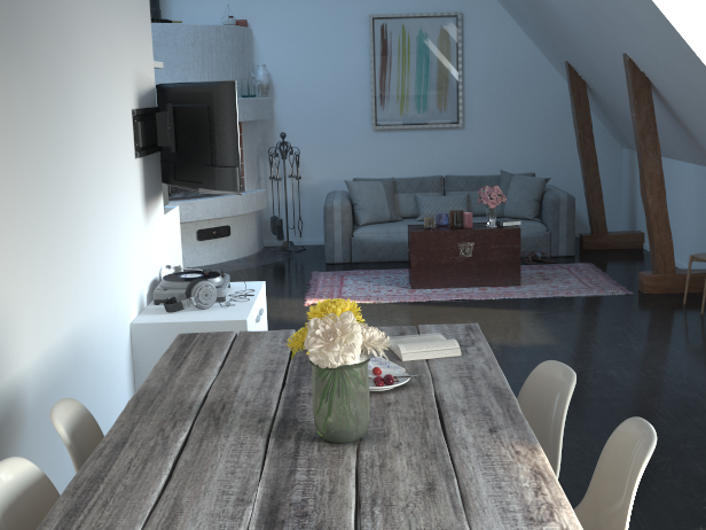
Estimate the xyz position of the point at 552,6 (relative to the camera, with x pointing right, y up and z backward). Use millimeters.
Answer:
(1701, 2194, -8651)

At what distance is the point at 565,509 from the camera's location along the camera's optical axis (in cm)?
212

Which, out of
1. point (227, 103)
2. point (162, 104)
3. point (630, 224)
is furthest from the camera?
point (630, 224)

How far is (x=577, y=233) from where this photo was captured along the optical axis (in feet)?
36.3

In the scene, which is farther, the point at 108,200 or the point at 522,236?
the point at 522,236

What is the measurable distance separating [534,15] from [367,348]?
25.3ft

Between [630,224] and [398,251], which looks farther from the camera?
[630,224]

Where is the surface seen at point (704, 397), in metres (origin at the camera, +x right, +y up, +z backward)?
(1.87, -0.70, -5.35)

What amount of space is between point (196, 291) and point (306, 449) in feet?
10.0

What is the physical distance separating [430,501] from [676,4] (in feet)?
16.1

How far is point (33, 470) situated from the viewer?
8.37ft

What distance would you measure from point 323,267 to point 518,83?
3052 mm

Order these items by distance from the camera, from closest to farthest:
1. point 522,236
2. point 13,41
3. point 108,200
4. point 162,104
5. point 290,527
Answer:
point 290,527 → point 13,41 → point 108,200 → point 162,104 → point 522,236

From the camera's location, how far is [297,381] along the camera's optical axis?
314 centimetres

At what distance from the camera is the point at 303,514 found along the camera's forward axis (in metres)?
2.15

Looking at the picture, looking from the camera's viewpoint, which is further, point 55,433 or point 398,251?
point 398,251

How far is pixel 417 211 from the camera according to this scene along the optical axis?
10.3m

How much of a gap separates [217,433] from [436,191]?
7.85m

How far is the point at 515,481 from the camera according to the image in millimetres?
2282

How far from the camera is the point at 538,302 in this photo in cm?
783

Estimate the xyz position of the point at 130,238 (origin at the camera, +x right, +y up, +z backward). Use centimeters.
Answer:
(-117, 14, -535)

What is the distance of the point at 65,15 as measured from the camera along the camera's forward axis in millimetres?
4313

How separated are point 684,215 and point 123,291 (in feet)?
18.2
